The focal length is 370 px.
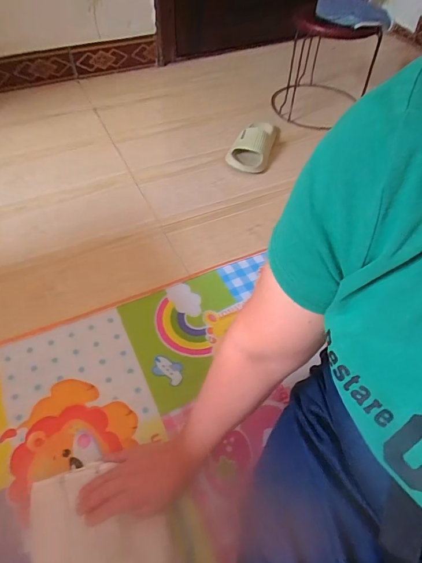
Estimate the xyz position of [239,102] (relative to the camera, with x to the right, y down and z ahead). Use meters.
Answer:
(0.098, -0.615, 1.260)

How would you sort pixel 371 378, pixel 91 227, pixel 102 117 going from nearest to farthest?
pixel 371 378
pixel 91 227
pixel 102 117

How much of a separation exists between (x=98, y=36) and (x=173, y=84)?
16.23 inches

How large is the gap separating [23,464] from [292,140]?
41.93 inches

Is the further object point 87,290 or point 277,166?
point 277,166

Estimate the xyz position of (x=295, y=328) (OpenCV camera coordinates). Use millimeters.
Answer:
(77, 43, 338)

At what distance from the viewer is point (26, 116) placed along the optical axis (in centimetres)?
112.2

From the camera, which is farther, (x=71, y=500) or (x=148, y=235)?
(x=148, y=235)

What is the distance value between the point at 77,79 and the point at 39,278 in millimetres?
902

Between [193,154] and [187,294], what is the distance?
0.508 m

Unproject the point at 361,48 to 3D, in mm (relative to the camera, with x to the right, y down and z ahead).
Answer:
(593, -921, 1452)

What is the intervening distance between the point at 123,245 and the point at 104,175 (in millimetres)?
287

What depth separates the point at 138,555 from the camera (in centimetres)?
44.4

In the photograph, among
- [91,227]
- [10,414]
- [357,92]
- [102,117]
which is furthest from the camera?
[357,92]

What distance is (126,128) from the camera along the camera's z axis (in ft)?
3.676

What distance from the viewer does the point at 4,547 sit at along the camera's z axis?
1.561 ft

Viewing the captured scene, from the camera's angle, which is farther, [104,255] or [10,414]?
[104,255]

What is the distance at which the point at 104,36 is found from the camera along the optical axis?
144.0 centimetres

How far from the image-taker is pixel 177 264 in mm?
785

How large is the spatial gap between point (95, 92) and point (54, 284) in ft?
2.745

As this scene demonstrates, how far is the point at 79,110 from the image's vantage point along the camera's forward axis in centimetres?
118.2

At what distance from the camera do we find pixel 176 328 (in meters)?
0.688

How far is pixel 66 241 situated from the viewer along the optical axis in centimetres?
80.5
